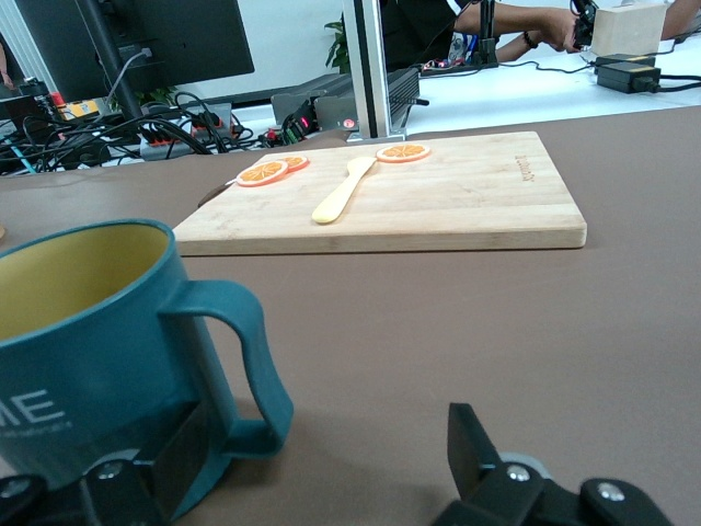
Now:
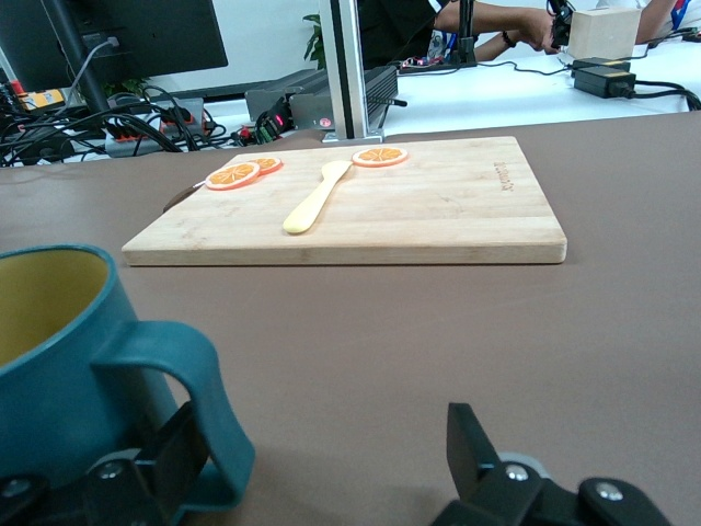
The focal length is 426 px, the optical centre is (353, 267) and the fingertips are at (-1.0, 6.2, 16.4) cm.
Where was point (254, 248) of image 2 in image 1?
[285, 237]
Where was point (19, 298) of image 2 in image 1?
[85, 268]
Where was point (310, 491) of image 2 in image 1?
[343, 447]
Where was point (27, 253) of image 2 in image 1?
[92, 229]
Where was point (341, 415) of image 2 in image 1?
[370, 383]
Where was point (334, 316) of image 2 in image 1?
[362, 297]
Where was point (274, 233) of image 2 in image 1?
[303, 224]
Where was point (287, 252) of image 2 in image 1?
[316, 240]
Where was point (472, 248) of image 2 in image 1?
[494, 234]
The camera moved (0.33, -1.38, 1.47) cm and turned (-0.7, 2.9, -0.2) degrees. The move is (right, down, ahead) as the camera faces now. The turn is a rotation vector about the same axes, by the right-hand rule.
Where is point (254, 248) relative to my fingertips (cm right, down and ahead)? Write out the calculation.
In image 1: (285, 237)
Lens distortion: small
With the camera's turn undone = (285, 237) rotated by (0.7, -2.9, 0.2) degrees = (263, 231)
Parallax in y = 231 - 248 = -17 px
Pixels from centre = 231 - 267 = -36 px
Depth = (focal length × move down - pixels from centre × move ahead) / parallax = (426 × (-1.38) - (-36) × 1.47) / (-17) = (-587.88 - (-52.92)) / (-17) = -534.96 / (-17) = 31.5 cm
Right of the camera = (x - centre x) × depth / focal length = (254 - 353) × 31.5 / 426 = -7.3 cm
Down from the camera = (y - centre y) × depth / focal length = (248 - 267) × 31.5 / 426 = -1.4 cm
From the fingertips = (right, down, depth) - fingertips = (-7.3, -1.4, 31.5) - (-1.0, 6.2, 16.4) = (-6.3, -7.6, 15.1) cm
Between the fingers? no
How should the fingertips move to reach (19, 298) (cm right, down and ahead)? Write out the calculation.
In image 1: (85, 268)
Lens distortion: small
With the camera's turn undone = (85, 268) rotated by (0.7, -2.9, 0.2) degrees = (54, 262)
Parallax in y = 262 - 298 = -36 px
Pixels from centre = 262 - 267 = -5 px
Depth = (focal length × move down - pixels from centre × move ahead) / parallax = (426 × (-1.38) - (-5) × 1.47) / (-36) = (-587.88 - (-7.35)) / (-36) = -580.53 / (-36) = 16.1 cm
Right of the camera ≈ -12.8 cm
Down from the camera ≈ 1.2 cm
From the fingertips = (right, down, depth) - fingertips = (-12.8, 1.2, 16.1) - (-1.0, 6.2, 16.4) = (-11.8, -5.0, -0.3) cm
Between the fingers? no
